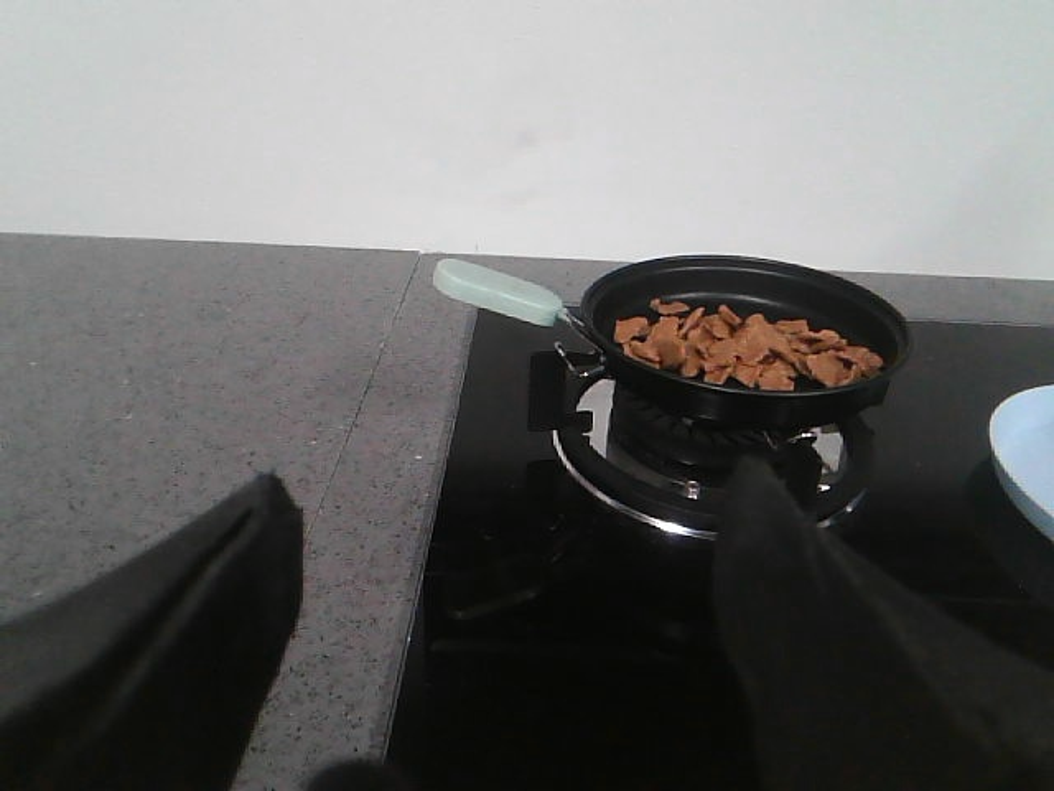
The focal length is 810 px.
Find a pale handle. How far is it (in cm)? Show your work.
Position in the image: (473, 284)
Opposite edges: (434, 272), (561, 311)
Apparent size = sqrt((561 - 434)^2 + (311 - 272)^2) = 133 px
Physical size ≈ 6.5 cm
Depth = focal length * physical size / apparent size = 810 * 6.5 / 133 = 39.6 cm
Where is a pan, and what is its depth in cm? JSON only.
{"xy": [778, 289], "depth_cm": 48.9}
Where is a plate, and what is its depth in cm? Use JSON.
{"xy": [1023, 421], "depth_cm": 47.3}
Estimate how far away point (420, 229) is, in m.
0.71
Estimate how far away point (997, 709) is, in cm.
6.7
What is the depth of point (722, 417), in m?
0.37
